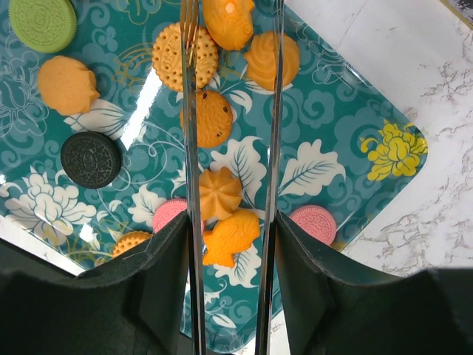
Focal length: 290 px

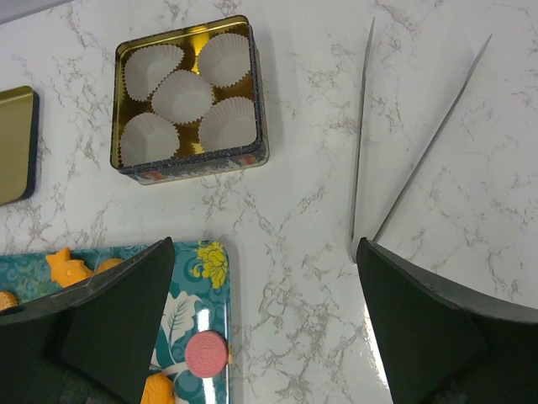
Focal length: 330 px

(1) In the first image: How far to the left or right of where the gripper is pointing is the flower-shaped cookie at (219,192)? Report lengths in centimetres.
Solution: About 1 cm left.
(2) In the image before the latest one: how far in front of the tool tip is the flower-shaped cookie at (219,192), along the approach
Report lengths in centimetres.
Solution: Close to 6 cm.
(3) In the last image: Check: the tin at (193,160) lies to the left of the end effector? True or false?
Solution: true
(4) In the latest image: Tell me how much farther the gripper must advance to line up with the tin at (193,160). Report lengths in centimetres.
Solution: 18 cm in the pointing direction.
